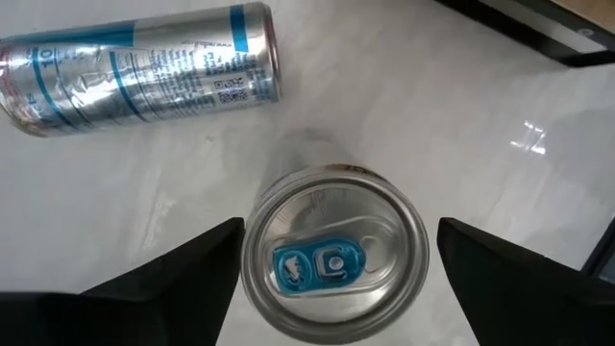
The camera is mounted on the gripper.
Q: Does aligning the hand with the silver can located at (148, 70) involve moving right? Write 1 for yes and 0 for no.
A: 0
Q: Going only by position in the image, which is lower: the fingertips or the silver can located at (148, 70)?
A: the fingertips
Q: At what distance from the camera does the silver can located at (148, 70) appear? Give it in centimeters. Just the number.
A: 14.9
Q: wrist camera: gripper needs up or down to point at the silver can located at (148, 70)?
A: up
